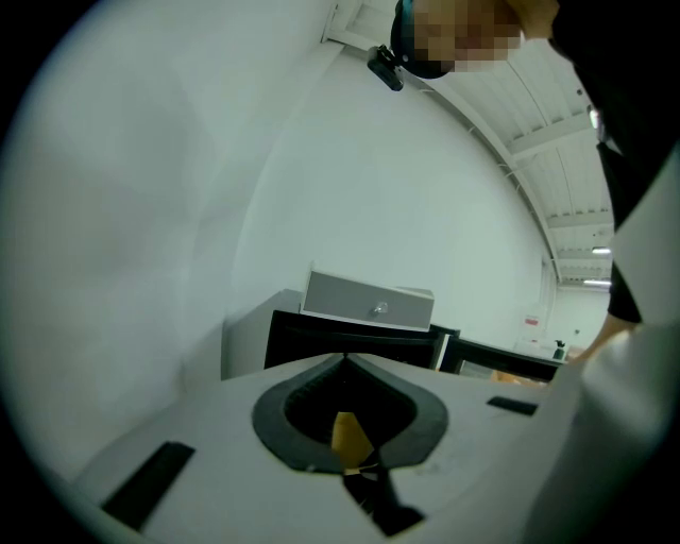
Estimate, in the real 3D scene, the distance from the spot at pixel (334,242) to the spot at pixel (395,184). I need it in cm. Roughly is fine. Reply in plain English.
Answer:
The distance is about 43 centimeters.
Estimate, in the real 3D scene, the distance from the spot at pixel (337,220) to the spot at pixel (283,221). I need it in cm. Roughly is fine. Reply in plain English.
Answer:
The distance is about 20 centimeters.
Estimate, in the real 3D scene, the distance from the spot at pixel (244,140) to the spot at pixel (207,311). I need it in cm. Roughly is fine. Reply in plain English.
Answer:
The distance is about 60 centimeters.
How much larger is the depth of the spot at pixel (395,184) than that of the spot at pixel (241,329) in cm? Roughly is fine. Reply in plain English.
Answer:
About 21 centimeters.
